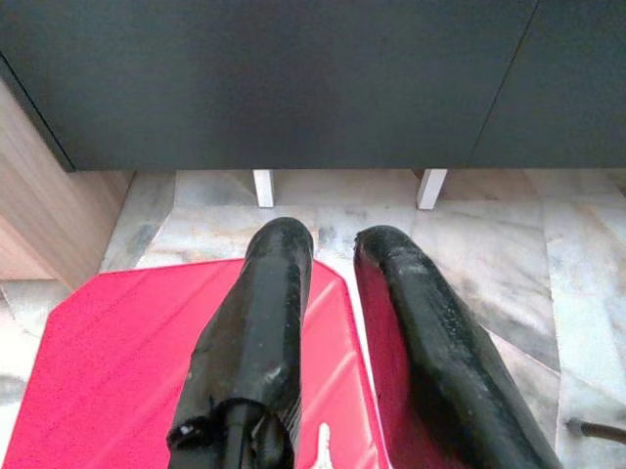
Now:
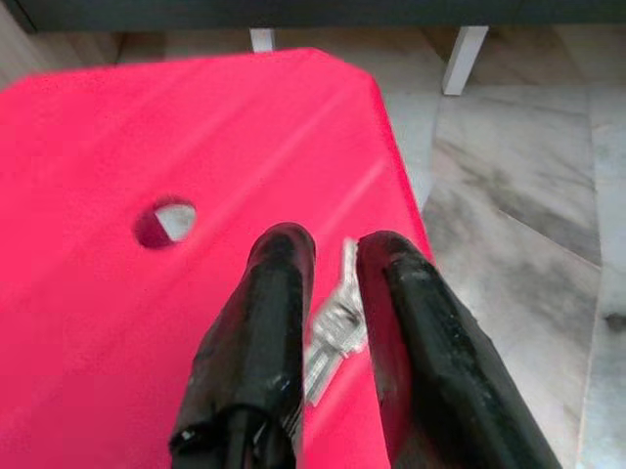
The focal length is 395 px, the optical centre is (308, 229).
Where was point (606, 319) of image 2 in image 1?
[567, 424]
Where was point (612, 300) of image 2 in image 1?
[571, 405]
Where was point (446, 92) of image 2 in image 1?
[420, 206]
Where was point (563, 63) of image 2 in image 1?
[520, 180]
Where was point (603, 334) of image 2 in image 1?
[564, 439]
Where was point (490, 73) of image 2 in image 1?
[458, 189]
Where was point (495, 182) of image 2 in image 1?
[464, 291]
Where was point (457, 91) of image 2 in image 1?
[429, 206]
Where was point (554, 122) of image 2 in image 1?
[514, 234]
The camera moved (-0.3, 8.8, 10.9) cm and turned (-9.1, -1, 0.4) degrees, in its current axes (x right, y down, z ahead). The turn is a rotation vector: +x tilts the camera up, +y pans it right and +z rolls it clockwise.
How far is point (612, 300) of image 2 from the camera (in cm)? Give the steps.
Match in image 1: (571, 405)
Lens distortion: small
Without the rotation = (571, 405) rotated by (9.1, 1, -0.4) degrees = (567, 334)
Shift in x = 567 - 612 = -45 px
Pixels from centre = 567 - 308 = 259 px
Depth = (focal length * move right - pixels from centre * move ahead) / shift = (395 * (-0.3) - 259 * 10.9) / (-45) = (-118.5 - 2823.1) / (-45) = -2941.6 / (-45) = 65.4 cm
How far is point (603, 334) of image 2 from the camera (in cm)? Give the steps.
Match in image 1: (564, 439)
Lens distortion: small
Without the rotation = (564, 439) rotated by (9.1, 1, -0.4) degrees = (557, 364)
Shift in x = 557 - 603 = -46 px
Pixels from centre = 557 - 308 = 249 px
Depth = (focal length * move right - pixels from centre * move ahead) / shift = (395 * (-0.3) - 249 * 10.9) / (-46) = (-118.5 - 2714.1) / (-46) = -2832.6 / (-46) = 61.6 cm
